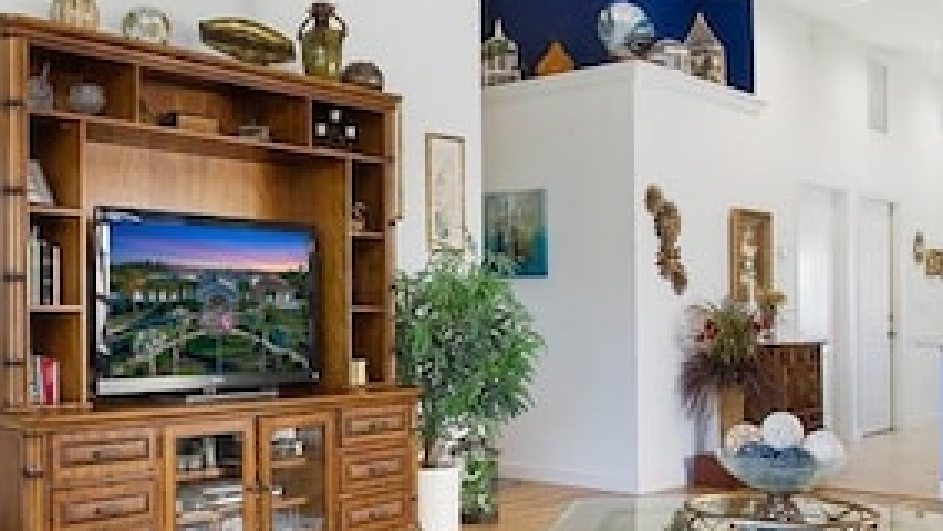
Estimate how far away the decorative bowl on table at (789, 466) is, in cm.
292.0
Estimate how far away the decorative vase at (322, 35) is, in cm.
480.1
